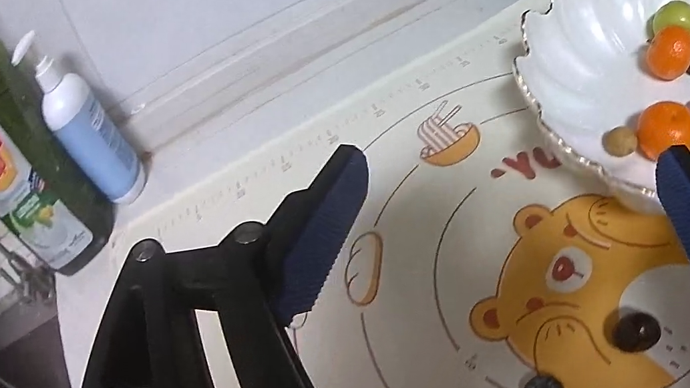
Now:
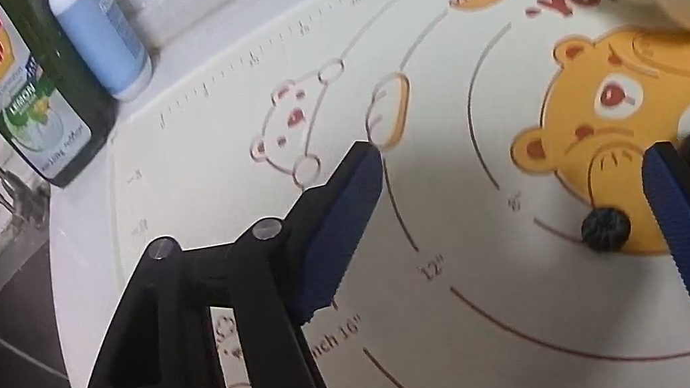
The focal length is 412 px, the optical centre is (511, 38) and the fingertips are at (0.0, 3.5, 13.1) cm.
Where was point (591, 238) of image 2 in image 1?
out of view
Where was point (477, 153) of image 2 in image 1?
[441, 316]
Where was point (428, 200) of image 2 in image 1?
[399, 351]
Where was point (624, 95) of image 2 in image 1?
[574, 268]
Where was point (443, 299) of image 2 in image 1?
out of view
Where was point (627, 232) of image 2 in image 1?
out of view
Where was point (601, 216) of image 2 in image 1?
[539, 385]
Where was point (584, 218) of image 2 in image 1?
[527, 382]
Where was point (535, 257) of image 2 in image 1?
out of view
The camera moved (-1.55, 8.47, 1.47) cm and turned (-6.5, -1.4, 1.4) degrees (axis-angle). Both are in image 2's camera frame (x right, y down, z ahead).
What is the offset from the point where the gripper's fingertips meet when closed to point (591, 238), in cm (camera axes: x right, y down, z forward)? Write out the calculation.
Match in image 1: out of view, so can't triangulate
Estimated depth: about 15.6 cm
Right of the camera: about 3.3 cm
Down from the camera: about 8.4 cm
Offset = (right, down, depth) - fingertips = (3.3, 8.4, 15.6) - (0.0, 3.5, 13.1) = (3.3, 4.9, 2.5) cm
Would the fingertips close on that exact spot? no
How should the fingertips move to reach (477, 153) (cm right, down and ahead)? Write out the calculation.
Match in image 1: (441, 316)
Lens distortion: too large to triangulate
Estimated depth: about 20.7 cm
Right of the camera: about -1.8 cm
Down from the camera: about 5.9 cm
Offset = (right, down, depth) - fingertips = (-1.8, 5.9, 20.7) - (0.0, 3.5, 13.1) = (-1.8, 2.4, 7.6) cm
Would the fingertips close on that exact spot? no
